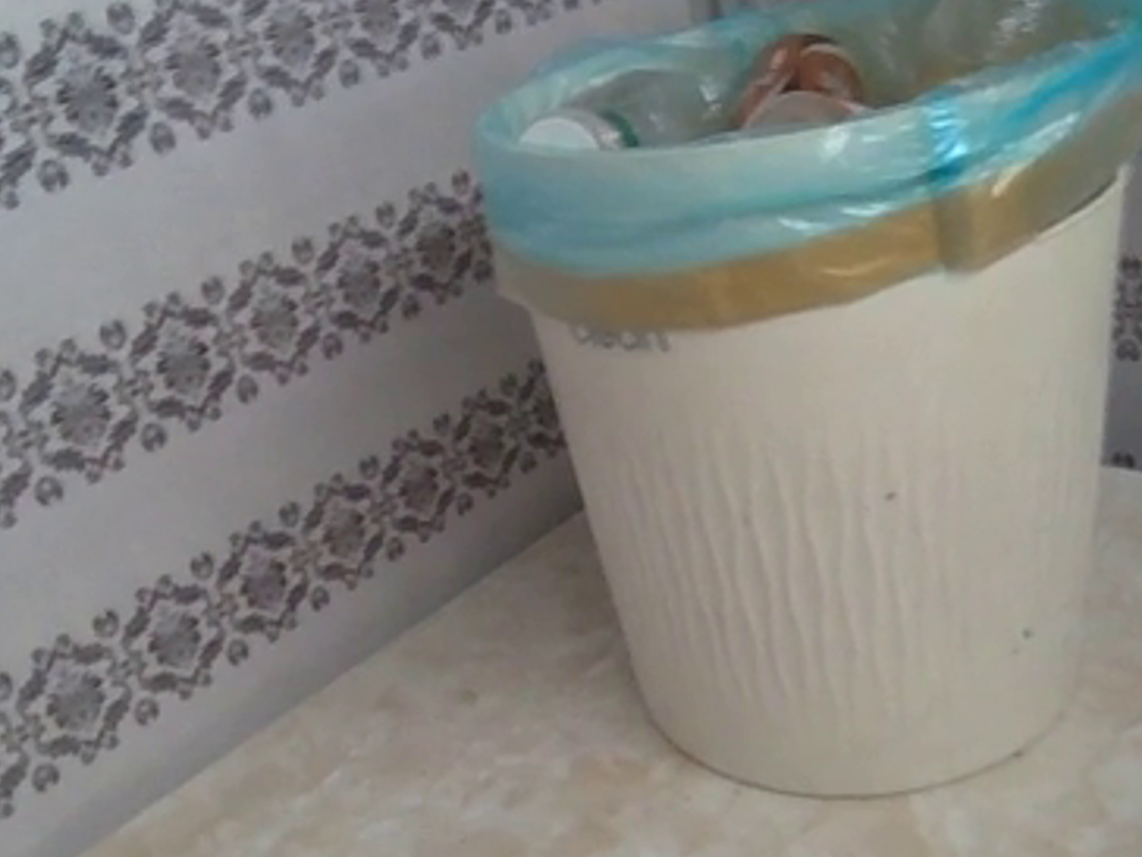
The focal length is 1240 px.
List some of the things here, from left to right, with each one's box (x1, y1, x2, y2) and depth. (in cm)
- clear plastic bottle: [521, 69, 722, 151]; 61.9 cm
- white trash bin: [533, 179, 1123, 797]; 49.2 cm

